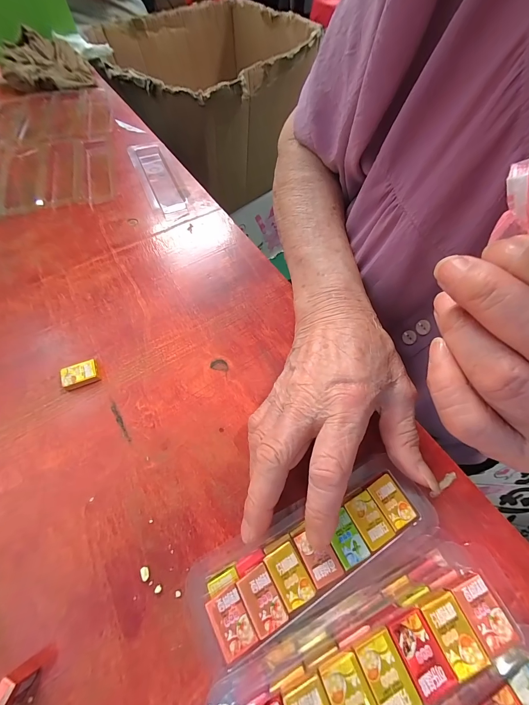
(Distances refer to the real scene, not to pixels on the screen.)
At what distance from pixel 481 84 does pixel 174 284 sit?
0.242 meters

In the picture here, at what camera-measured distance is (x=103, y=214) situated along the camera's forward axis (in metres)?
0.309

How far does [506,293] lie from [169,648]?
22.8 centimetres

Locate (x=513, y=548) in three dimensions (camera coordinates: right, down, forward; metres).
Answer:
(0.154, 0.121, 0.173)

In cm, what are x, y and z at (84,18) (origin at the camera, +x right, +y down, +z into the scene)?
(-51.2, -94.9, 79.3)

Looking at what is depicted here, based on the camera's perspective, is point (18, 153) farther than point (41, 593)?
Yes

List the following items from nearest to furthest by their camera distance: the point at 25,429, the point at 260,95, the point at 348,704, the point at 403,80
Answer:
the point at 348,704, the point at 403,80, the point at 25,429, the point at 260,95

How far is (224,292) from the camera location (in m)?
0.264

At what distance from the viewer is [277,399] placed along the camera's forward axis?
0.585 ft

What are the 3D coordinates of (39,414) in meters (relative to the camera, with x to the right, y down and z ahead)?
(-0.166, 0.046, 0.206)

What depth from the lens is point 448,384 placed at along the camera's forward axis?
0.109 m

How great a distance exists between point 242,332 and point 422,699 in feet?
0.721

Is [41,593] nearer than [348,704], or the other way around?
[348,704]

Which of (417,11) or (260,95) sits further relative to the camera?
(260,95)

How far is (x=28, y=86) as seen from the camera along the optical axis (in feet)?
1.420

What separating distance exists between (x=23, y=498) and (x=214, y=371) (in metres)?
0.146

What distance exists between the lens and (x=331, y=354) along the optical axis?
172 mm

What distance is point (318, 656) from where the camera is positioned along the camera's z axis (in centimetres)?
12.4

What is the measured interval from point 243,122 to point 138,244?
0.581 metres

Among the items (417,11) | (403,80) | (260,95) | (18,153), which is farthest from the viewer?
(260,95)

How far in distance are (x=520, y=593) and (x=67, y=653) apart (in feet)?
0.832

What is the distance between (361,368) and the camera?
163mm

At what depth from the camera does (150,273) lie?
27.0 centimetres
